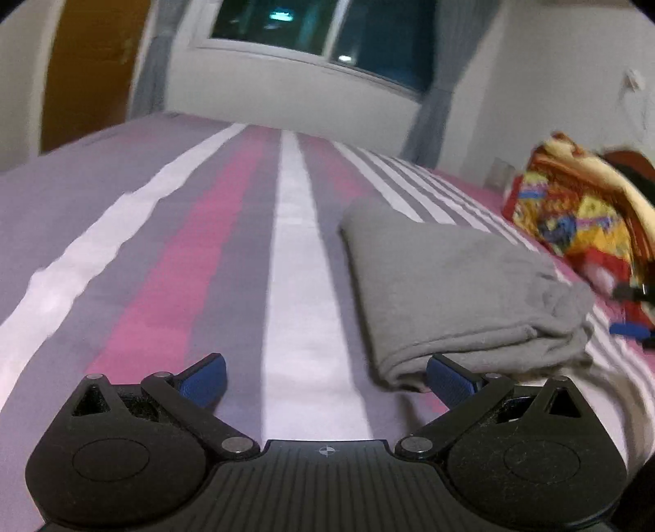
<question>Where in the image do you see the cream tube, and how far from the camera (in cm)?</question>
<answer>This image doesn't seem to have a cream tube in it.</answer>
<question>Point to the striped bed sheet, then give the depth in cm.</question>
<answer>(x=229, y=262), 26.8 centimetres</answer>
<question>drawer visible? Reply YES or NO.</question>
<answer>NO</answer>
